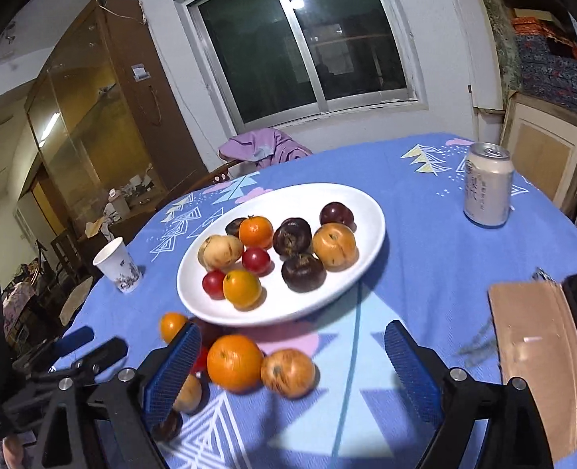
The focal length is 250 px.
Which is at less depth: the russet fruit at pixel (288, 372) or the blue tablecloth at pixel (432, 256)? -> the russet fruit
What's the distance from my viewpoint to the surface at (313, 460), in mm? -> 111 millimeters
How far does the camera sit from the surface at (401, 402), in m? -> 0.126 meters
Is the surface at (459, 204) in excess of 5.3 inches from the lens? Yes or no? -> yes
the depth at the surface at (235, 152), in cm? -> 116.0 centimeters
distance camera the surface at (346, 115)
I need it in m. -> 1.229 meters
